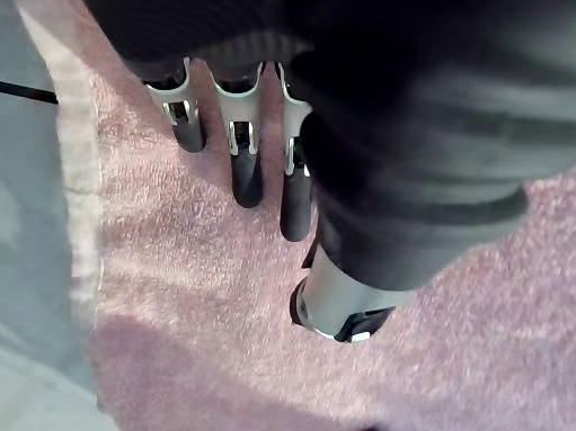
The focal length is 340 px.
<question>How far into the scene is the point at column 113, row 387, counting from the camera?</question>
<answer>Estimated at 25.6 centimetres.</answer>
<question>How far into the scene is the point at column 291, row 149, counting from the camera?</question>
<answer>Estimated at 14.9 centimetres.</answer>
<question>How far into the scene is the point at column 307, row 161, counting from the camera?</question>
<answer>Estimated at 8.2 centimetres.</answer>
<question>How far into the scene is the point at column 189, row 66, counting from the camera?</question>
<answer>Estimated at 13.7 centimetres.</answer>
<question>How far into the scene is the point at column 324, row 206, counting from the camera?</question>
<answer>Estimated at 8.3 centimetres.</answer>
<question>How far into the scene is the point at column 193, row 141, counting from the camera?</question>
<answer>Estimated at 16.3 centimetres.</answer>
